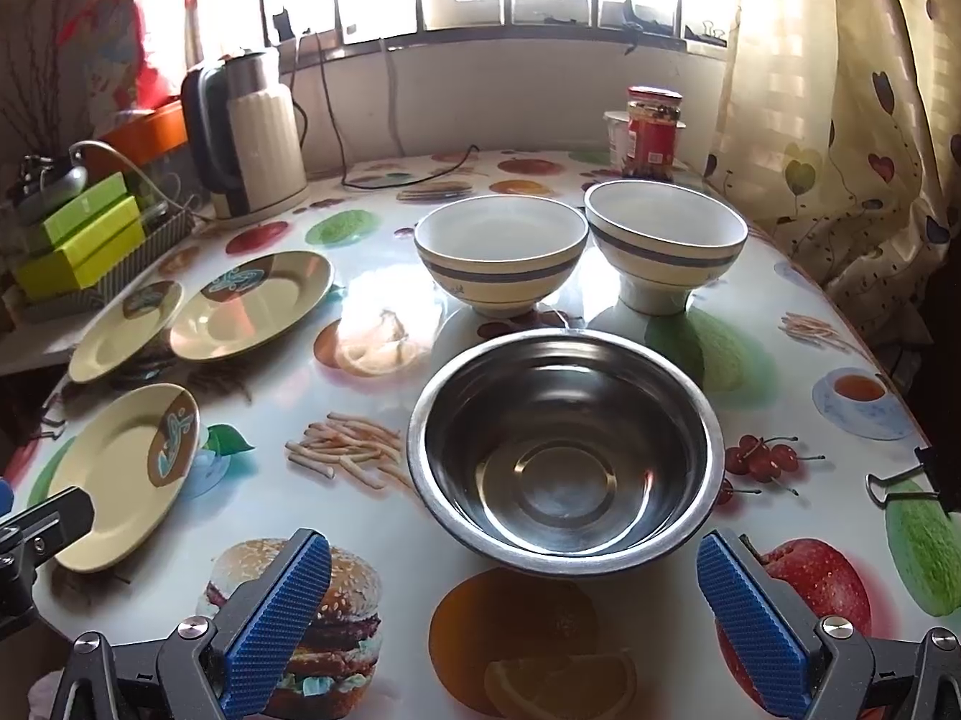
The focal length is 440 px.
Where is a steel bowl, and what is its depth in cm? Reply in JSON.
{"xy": [569, 453], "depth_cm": 21.0}
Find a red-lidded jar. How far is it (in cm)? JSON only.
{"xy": [653, 109], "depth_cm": 40.4}
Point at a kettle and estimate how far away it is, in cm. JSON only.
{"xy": [238, 106], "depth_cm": 37.2}
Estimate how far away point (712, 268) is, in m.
0.238
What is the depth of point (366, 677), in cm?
13.9
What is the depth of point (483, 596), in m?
0.164
